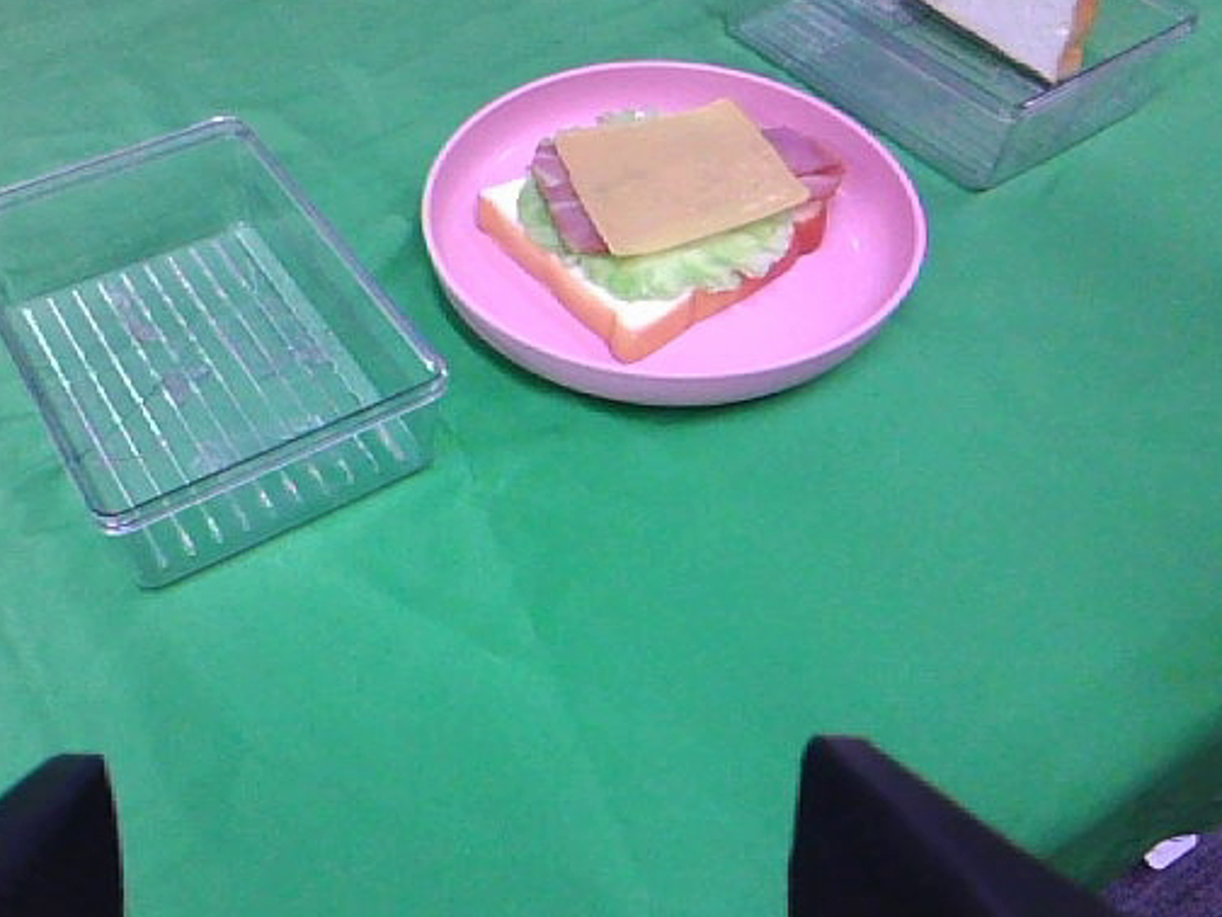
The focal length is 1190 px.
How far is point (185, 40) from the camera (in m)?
0.66
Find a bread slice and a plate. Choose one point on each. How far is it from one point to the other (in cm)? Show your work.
Bread slice: at (634, 326), depth: about 48.0 cm
Plate: at (806, 323), depth: about 49.9 cm
Offset across the image: about 7.4 cm
Depth offset = 49.9 - 48.0 = 1.9 cm
Distance = sqrt(offset across the image^2 + depth offset^2) = sqrt(7.4^2 + 1.9^2) = 7.6 cm
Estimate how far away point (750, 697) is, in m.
0.40
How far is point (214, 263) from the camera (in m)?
0.54
